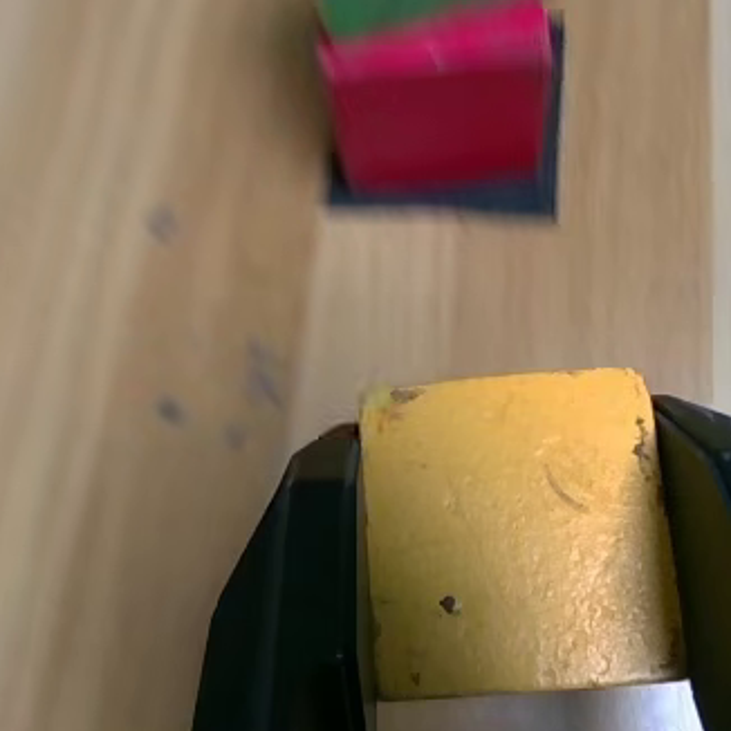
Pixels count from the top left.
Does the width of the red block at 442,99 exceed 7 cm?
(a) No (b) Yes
a
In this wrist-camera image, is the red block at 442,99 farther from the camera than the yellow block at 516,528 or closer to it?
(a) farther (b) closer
a
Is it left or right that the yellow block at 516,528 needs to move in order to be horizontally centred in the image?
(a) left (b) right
a
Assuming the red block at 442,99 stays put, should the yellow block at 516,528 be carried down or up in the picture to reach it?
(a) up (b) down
a
